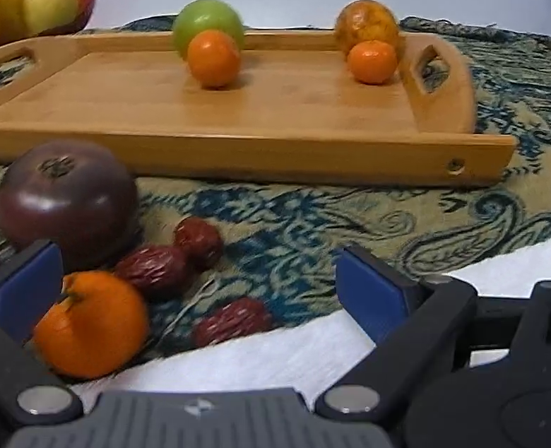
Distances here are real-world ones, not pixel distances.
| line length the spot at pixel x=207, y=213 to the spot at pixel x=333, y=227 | 2.4 inches |
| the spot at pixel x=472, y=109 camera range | 10.5 inches |
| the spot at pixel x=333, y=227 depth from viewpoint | 9.5 inches |
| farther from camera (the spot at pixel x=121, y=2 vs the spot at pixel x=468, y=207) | the spot at pixel x=121, y=2 |
